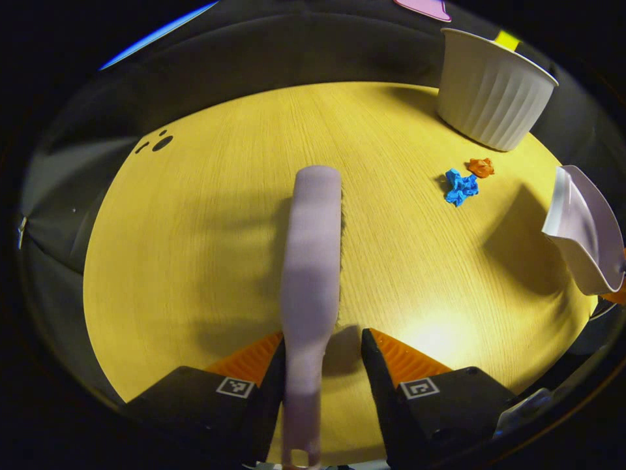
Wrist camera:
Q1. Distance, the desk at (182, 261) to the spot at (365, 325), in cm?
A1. 18.3 cm

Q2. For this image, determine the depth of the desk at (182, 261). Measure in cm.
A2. 18.0 cm

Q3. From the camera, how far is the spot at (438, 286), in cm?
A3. 14.9 cm

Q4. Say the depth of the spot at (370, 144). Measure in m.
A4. 0.230 m

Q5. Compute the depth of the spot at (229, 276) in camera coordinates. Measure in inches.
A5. 6.7 in

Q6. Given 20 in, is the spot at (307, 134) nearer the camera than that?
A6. yes

